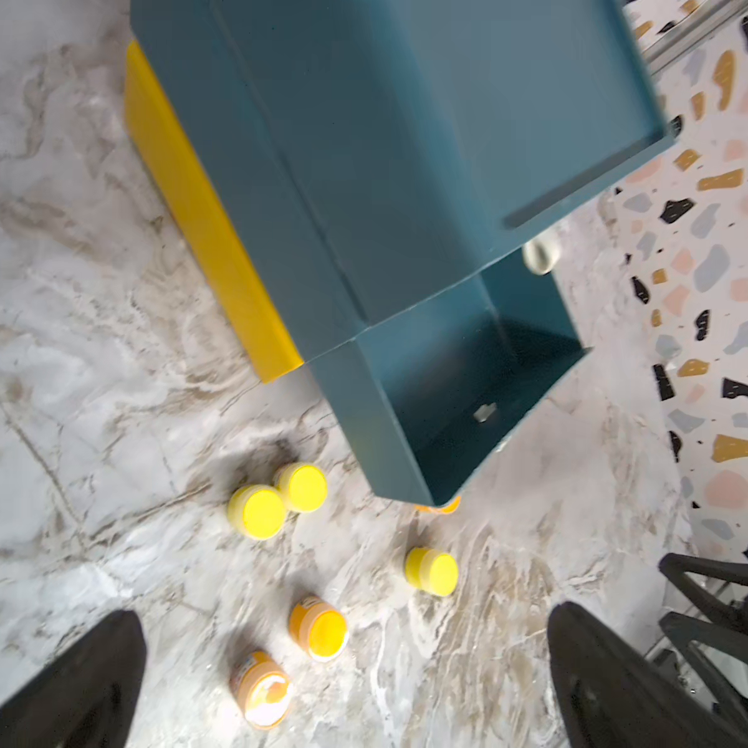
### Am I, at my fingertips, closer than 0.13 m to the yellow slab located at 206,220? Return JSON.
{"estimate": false}

